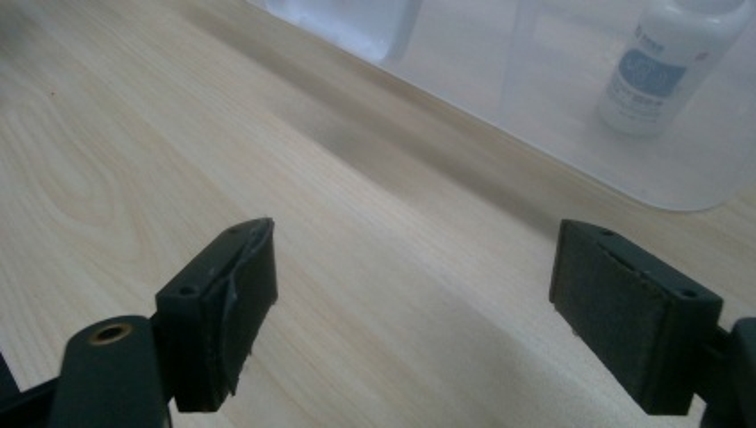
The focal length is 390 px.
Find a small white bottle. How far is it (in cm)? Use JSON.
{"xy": [689, 31], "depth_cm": 12.4}
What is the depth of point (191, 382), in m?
0.067
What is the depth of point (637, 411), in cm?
12.1
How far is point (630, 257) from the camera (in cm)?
7.6
